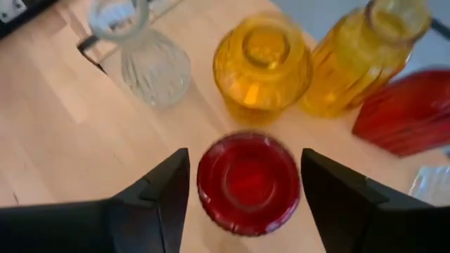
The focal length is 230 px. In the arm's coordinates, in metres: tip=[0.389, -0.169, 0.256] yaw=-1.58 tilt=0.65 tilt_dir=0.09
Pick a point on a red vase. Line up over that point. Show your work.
Red vase: at (402, 123)
Spot straight below the gripper: (243, 184)
Error right in the picture ≈ 0.117 m
Error up in the picture ≈ 0.036 m
Picture right, in the arm's axes = (cos(yaw), sin(yaw)) = (cos(-1.58), sin(-1.58)) = (-0.009, -1.000)
Picture up, in the arm's axes = (-sin(yaw), cos(yaw)) = (1.000, -0.009)
Move = error right · picture right + error up · picture up = 0.117 · (-0.009, -1.000) + 0.036 · (1.000, -0.009) = (0.035, -0.117) m
Goal = tip + move = (0.389, -0.169) + (0.035, -0.117) = (0.424, -0.286) m
Length of the move = √(0.035² + (-0.117)²) = 0.122 m
Lined up before the move (within 0.02 m)? 0.122 ≥ 0.02, so no
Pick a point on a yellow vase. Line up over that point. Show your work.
Yellow vase: at (360, 56)
Spot straight below the gripper: (243, 184)
Error right in the picture ≈ 0.075 m
Error up in the picture ≈ 0.072 m
Picture right, in the arm's axes = (cos(yaw), sin(yaw)) = (cos(-1.58), sin(-1.58)) = (-0.009, -1.000)
Picture up, in the arm's axes = (-sin(yaw), cos(yaw)) = (1.000, -0.009)
Move = error right · picture right + error up · picture up = 0.075 · (-0.009, -1.000) + 0.072 · (1.000, -0.009) = (0.071, -0.076) m
Goal = tip + move = (0.389, -0.169) + (0.071, -0.076) = (0.460, -0.245) m
Length of the move = √(0.071² + (-0.076)²) = 0.104 m
Lined up before the move (within 0.02 m)? 0.104 ≥ 0.02, so no
